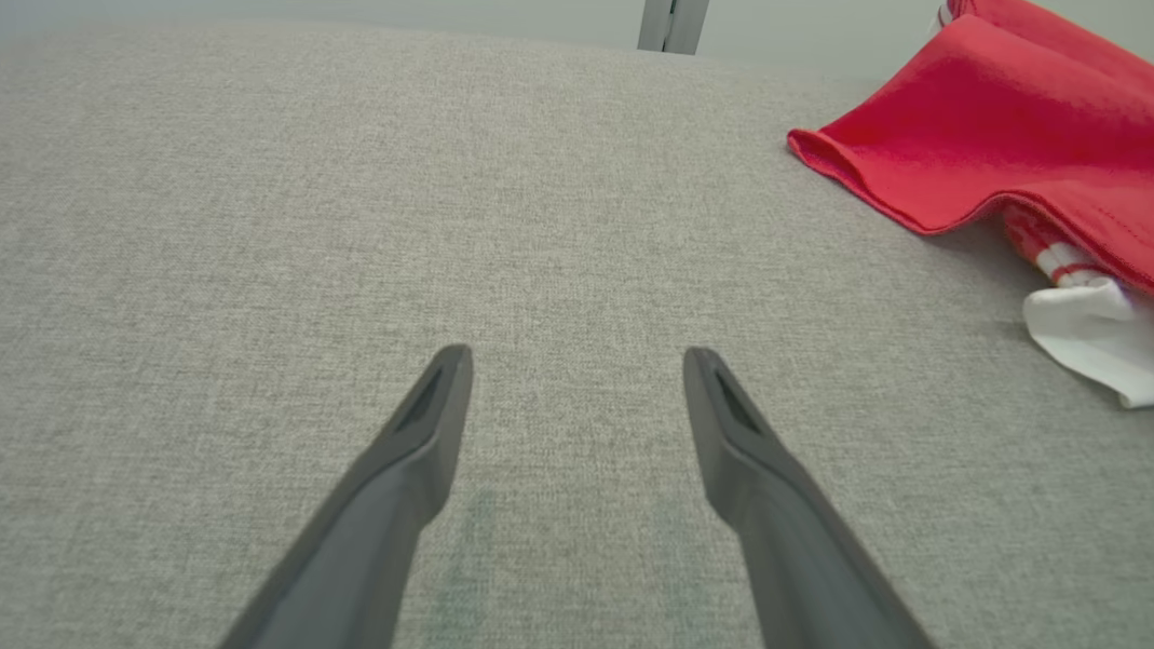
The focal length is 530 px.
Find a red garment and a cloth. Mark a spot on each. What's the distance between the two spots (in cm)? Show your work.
Red garment: pixel (1024, 117), depth ~ 22.0 cm
Cloth: pixel (1107, 330), depth ~ 17.5 cm
Gap in the image plane ~ 9.3 cm
Depth gap = 22.0 - 17.5 = 4.5 cm
Distance = sqrt(gap in the image plane**2 + depth gap**2) = sqrt(9.3**2 + 4.5**2) = 10.3 cm
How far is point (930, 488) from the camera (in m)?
0.148
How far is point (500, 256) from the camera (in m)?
0.188
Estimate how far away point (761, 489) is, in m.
0.074
